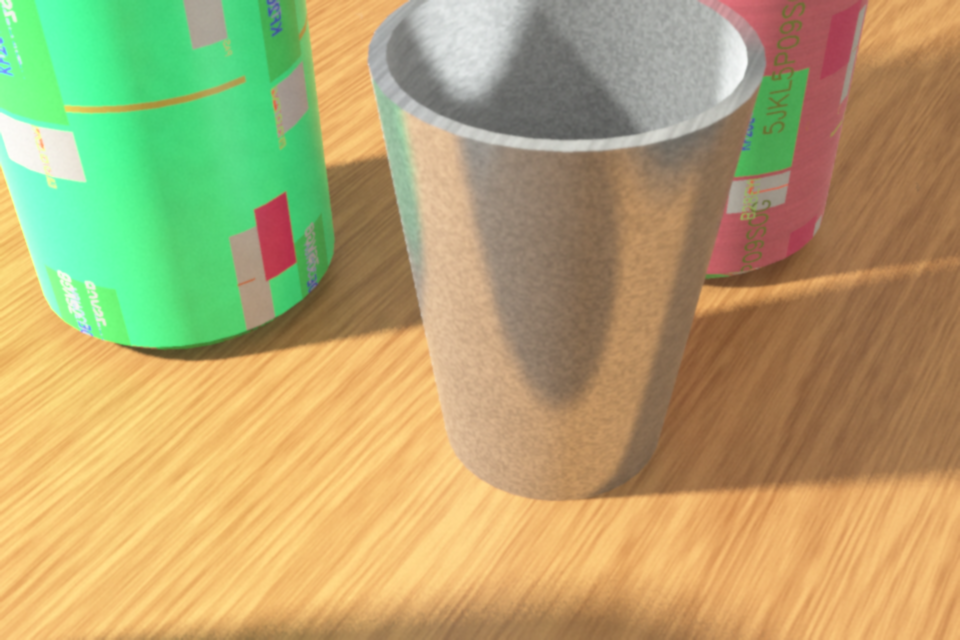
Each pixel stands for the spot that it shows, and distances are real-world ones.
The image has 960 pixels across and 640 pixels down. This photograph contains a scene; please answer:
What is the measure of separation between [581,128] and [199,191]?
79mm

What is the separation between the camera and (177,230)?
0.788 ft

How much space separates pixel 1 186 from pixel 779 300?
8.37 inches

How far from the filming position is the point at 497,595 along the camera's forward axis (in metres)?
0.213

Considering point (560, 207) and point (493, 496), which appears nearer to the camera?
point (560, 207)

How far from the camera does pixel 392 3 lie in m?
0.409

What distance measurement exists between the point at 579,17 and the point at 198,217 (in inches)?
3.46

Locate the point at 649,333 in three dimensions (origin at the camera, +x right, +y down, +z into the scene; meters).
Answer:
(0.030, 0.002, 0.201)

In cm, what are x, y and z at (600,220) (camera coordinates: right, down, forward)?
(1.8, -1.5, 17.7)

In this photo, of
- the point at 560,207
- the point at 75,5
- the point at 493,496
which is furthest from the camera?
the point at 493,496

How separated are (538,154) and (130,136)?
0.096 metres

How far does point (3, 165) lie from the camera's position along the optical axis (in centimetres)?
24.7

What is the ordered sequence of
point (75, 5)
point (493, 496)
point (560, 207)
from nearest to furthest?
point (560, 207) → point (75, 5) → point (493, 496)

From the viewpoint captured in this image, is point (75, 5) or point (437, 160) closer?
point (437, 160)

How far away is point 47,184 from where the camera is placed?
0.774 feet

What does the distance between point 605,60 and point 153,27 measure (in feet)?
0.278

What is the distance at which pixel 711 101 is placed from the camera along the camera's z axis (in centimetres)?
20.7

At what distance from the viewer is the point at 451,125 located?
0.568 feet

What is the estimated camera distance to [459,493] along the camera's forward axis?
232 millimetres

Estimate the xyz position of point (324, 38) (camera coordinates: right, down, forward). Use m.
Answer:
(-0.052, -0.095, 0.388)

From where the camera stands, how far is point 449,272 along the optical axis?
0.195 m

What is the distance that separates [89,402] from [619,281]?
0.130 meters
